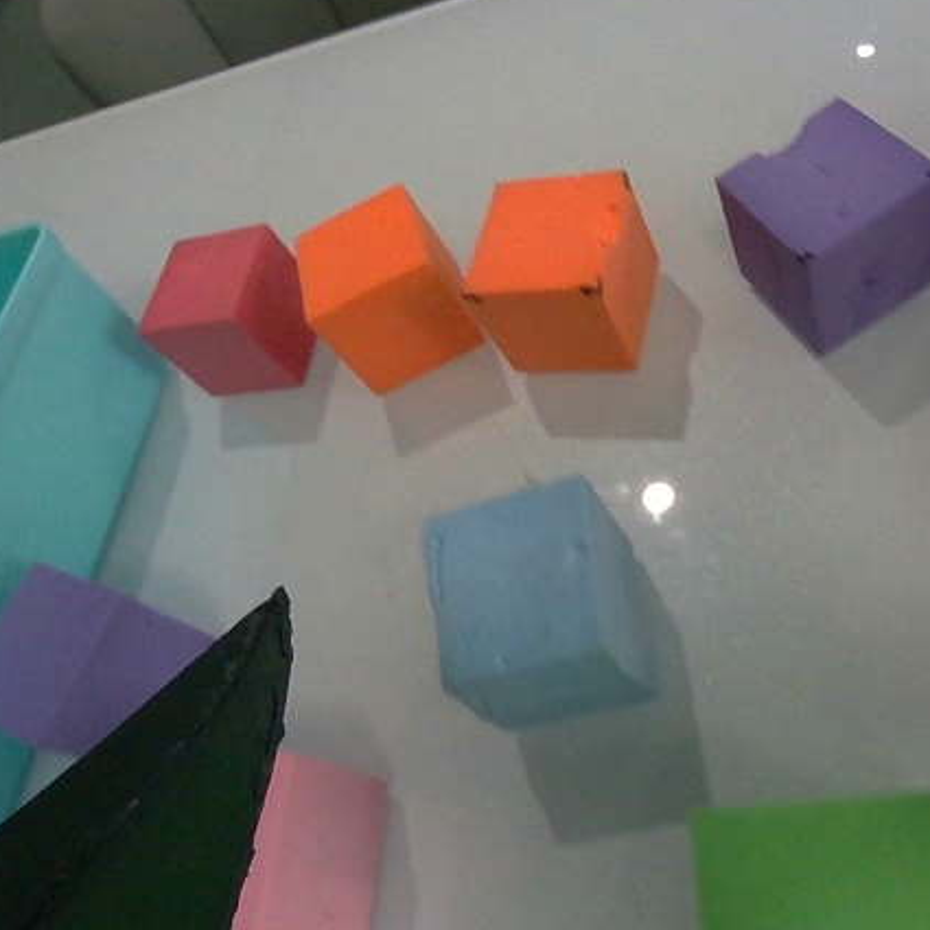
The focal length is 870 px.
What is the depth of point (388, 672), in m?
0.353
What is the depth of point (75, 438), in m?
0.435
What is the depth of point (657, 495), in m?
0.352
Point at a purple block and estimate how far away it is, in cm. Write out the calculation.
Position in the image: (834, 217)
Edges: (749, 279), (929, 162)
Size in pixels = √((929 - 749)² + (279 - 162)²) = 215 px
Real size ≈ 8.4 cm
Depth = focal length × real size / size in pixels = 870 × 8.4 / 215 = 34.0 cm
